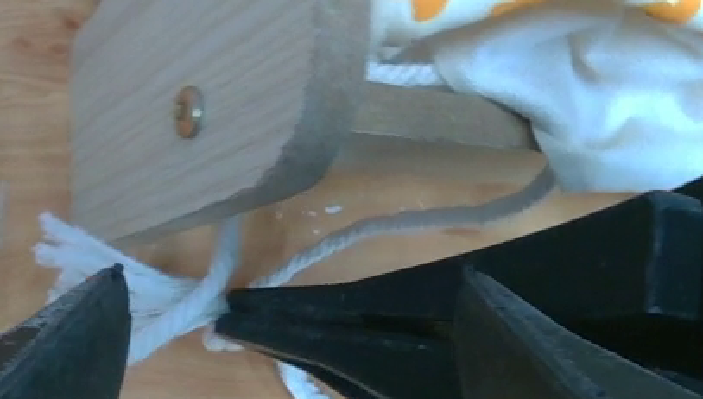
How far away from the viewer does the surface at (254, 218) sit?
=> Maybe 11.3 inches.
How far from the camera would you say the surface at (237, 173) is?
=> Roughly 6.0 inches.
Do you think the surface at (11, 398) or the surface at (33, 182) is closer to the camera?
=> Should be the surface at (11, 398).
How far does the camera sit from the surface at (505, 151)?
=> That's 7.9 inches.
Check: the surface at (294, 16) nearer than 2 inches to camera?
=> No.
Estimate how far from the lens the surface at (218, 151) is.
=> I'd estimate 6.3 inches.
